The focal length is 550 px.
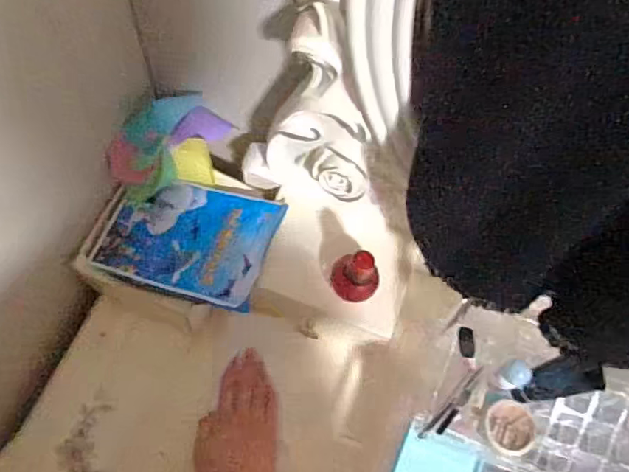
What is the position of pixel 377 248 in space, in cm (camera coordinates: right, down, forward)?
(7.1, 1.4, 62.7)

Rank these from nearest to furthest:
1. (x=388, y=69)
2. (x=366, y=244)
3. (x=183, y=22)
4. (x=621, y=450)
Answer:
(x=388, y=69) < (x=621, y=450) < (x=183, y=22) < (x=366, y=244)

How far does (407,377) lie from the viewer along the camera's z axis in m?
0.665

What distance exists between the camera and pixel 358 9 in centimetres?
35.3

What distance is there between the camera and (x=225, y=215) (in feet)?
2.097

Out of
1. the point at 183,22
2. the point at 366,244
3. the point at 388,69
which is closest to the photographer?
the point at 388,69

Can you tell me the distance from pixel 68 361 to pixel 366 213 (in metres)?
0.392

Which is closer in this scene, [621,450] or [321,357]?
[621,450]

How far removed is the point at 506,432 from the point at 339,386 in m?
0.205

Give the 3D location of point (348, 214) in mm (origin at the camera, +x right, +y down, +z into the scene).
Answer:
(39, -25, 639)

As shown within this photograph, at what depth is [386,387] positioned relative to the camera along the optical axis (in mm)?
664

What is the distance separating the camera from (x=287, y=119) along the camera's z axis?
51.9 centimetres

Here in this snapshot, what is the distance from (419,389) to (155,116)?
44.8 cm

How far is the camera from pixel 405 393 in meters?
0.660

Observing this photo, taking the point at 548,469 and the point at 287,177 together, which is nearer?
the point at 548,469

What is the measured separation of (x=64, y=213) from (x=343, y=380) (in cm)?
37.6

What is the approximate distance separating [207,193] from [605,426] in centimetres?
47.6

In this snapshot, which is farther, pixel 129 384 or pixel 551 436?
pixel 129 384

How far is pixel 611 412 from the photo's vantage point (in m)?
0.515

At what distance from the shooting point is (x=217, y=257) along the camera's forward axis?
61.7 cm

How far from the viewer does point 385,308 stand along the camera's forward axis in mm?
607

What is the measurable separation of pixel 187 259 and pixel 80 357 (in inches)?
6.96

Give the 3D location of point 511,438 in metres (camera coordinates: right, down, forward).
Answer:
(0.183, 0.188, 0.523)
